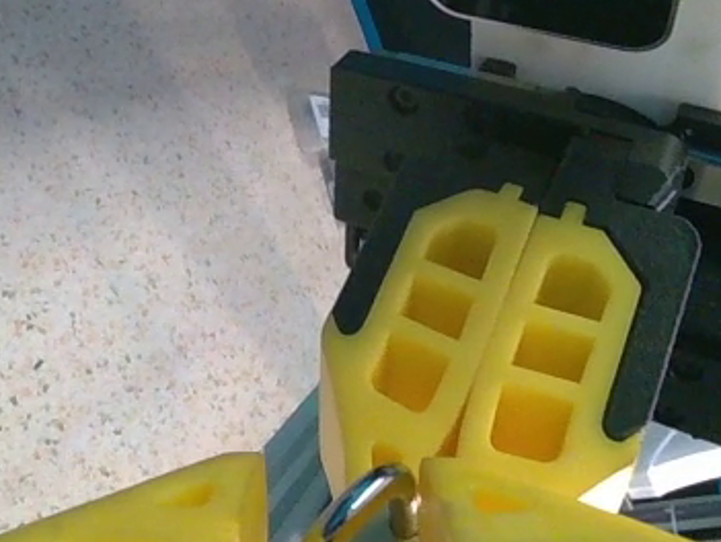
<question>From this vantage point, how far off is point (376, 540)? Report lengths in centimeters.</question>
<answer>9.8</answer>
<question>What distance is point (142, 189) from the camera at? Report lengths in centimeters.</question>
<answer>37.6</answer>
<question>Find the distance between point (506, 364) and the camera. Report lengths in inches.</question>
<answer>4.9</answer>
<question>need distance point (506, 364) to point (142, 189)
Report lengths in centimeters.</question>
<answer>28.6</answer>
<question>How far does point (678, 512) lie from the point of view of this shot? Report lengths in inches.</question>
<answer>29.9</answer>
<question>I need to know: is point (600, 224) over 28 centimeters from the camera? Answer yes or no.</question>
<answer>no</answer>
